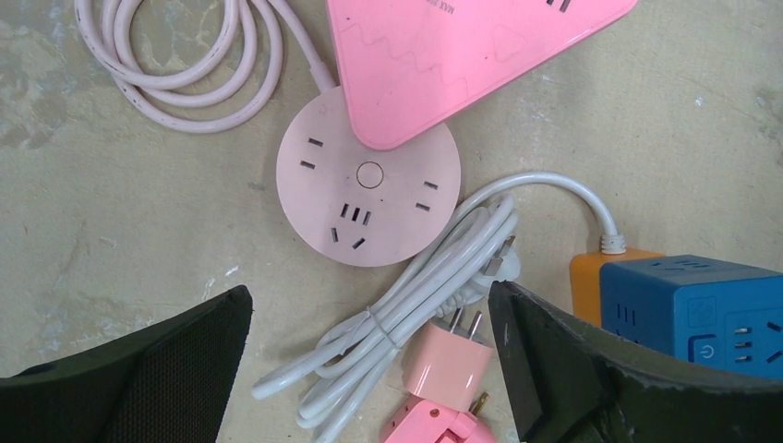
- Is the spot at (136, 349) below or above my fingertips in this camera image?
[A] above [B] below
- B
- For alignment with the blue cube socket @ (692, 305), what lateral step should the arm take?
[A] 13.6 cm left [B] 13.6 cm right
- B
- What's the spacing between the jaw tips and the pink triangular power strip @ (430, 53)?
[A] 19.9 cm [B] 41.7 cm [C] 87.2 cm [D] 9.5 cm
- D
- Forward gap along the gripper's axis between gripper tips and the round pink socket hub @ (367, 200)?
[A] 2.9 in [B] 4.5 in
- A
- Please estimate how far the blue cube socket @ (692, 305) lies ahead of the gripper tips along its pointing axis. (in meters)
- 0.006 m.
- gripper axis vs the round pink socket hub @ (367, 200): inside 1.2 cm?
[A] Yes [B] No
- B
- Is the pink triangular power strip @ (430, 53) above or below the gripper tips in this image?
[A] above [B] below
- A
